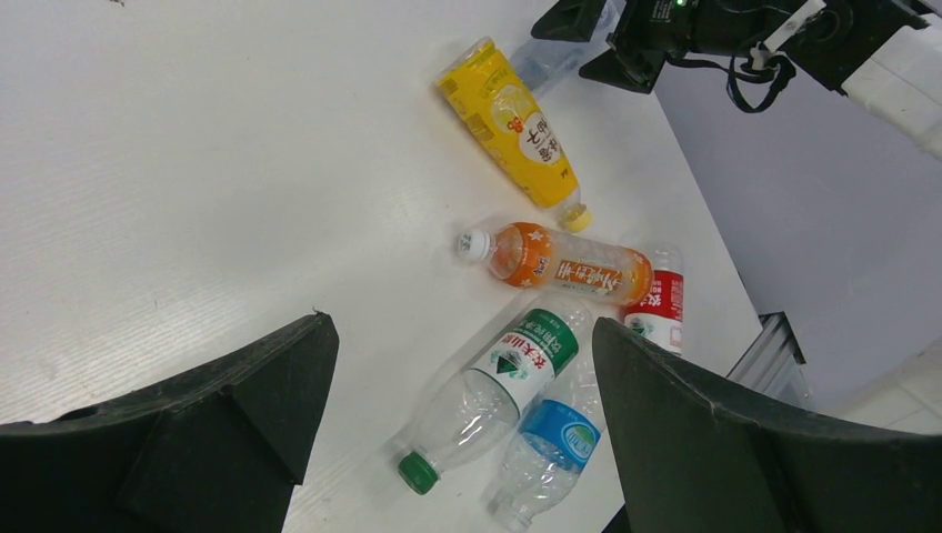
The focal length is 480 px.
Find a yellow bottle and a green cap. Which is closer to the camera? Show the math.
Yellow bottle: pixel (489, 97), depth ~ 44.4 cm
Green cap: pixel (417, 472), depth ~ 37.4 cm
Compare the depths: 37.4 < 44.4
Closer to the camera: green cap
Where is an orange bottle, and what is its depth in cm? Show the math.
Location: (538, 255)
Endpoints: (550, 288), (560, 232)
Size in pixels = sqrt((560 - 550)**2 + (288 - 232)**2) = 57 px
Real size ~ 5.5 cm
Depth = focal length * real size / size in pixels = 480 * 5.5 / 57 = 46.3 cm
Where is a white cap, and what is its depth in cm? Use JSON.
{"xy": [475, 238], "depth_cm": 43.2}
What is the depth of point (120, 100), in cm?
34.5
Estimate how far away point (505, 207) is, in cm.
50.9
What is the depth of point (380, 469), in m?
0.401
